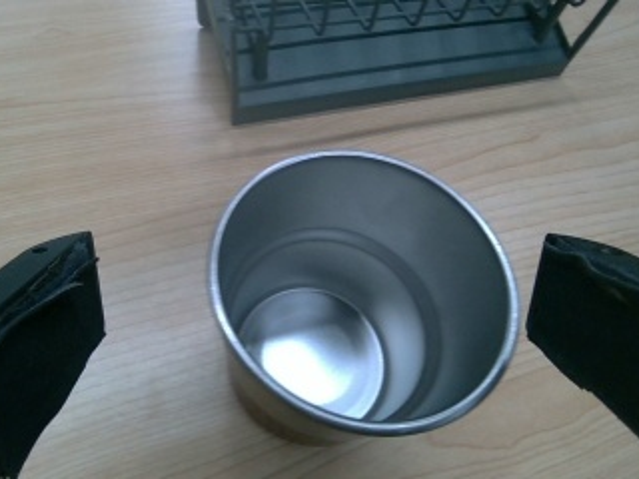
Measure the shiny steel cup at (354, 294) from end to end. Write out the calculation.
Real size ≈ 7.6 cm
Edge pixels: (216, 309), (512, 278)
Size in pixels = sqrt((512 - 216)^2 + (309 - 278)^2) = 298 px
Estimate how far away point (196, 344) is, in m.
0.182
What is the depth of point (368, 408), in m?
0.169
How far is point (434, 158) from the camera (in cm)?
24.5
